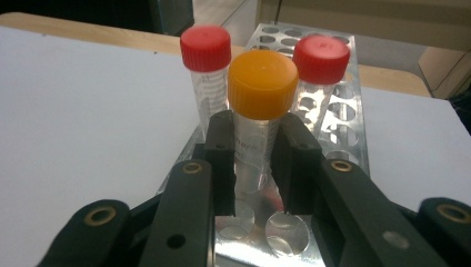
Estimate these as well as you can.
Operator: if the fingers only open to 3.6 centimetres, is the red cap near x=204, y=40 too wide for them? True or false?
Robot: false
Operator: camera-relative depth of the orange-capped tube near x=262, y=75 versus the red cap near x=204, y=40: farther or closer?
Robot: closer
